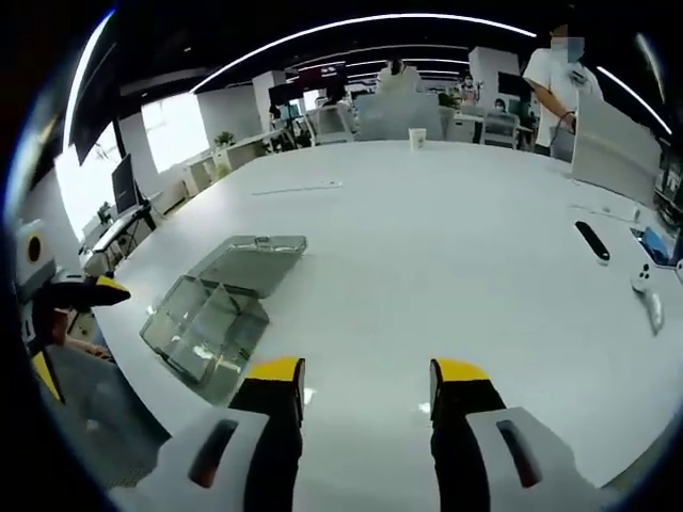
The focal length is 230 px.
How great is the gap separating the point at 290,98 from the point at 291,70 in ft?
9.55

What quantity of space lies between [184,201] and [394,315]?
16.831 feet

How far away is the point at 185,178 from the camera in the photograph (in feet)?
11.01

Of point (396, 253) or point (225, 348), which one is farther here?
point (396, 253)

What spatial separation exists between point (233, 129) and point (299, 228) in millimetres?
6045

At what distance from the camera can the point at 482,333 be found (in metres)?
0.19

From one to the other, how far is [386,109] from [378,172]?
0.71 meters

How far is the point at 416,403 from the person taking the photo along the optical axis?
5.99 inches

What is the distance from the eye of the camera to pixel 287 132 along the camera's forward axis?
145.52 inches

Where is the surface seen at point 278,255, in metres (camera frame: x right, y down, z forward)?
(-0.114, -0.003, 0.305)

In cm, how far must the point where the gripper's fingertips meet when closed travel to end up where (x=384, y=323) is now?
9.5

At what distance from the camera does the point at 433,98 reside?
0.92m

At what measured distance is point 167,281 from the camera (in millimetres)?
330

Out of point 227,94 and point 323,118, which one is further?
point 227,94

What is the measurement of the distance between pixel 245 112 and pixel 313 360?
674.9 cm

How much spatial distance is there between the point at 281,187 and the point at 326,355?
54.2 cm

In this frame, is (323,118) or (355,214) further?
(323,118)

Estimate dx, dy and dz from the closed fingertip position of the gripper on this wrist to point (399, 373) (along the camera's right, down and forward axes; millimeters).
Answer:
(24, 46, 49)

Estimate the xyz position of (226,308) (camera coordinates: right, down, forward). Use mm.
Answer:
(-156, 60, 228)

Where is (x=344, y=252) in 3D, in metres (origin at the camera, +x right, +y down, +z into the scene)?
(-0.021, -0.008, 0.322)

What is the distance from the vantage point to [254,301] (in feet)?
0.68

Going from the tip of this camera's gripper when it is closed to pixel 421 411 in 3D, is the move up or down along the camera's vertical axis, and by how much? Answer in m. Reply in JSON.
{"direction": "down", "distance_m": 0.069}

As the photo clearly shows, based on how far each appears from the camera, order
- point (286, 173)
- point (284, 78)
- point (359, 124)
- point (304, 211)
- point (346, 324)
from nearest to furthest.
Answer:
point (346, 324) < point (304, 211) < point (286, 173) < point (359, 124) < point (284, 78)

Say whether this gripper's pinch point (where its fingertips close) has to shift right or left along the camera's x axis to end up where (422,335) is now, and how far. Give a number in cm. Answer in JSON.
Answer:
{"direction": "right", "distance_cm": 5.0}

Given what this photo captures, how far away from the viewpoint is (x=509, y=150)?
781 millimetres

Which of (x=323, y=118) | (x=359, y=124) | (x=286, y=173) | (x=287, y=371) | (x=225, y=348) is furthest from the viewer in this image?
(x=323, y=118)

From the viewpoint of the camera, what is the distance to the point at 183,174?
333.1 centimetres
